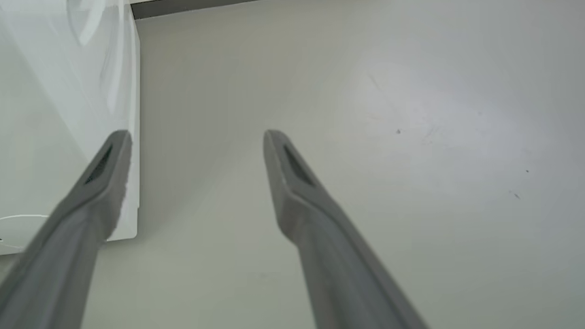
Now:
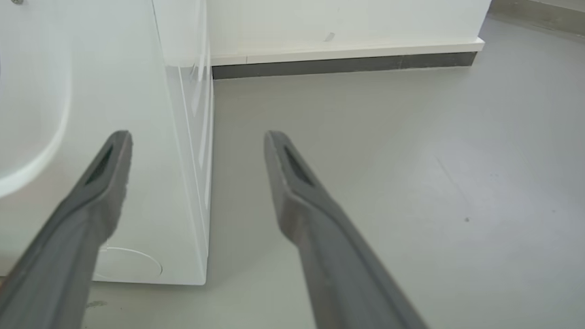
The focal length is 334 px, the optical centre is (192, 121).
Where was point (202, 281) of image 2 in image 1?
[133, 234]
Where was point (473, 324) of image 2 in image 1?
[406, 233]
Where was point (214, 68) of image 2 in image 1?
[134, 6]
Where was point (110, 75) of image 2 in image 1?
out of view
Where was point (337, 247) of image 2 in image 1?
on the gripper
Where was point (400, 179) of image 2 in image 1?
[333, 101]
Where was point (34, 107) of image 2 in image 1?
out of view
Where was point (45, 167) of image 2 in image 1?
out of view
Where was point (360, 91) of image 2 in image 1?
[291, 15]
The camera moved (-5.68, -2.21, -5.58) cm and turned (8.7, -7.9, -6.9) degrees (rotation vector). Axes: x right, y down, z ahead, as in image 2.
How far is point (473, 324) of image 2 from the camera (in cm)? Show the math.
Same point in image 1: (406, 233)
Lens distortion: too large to triangulate
Depth by eye ~ 42.7 cm
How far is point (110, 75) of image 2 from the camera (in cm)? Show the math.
Same point in image 1: out of view, so can't triangulate
Depth by eye ~ 26.2 cm
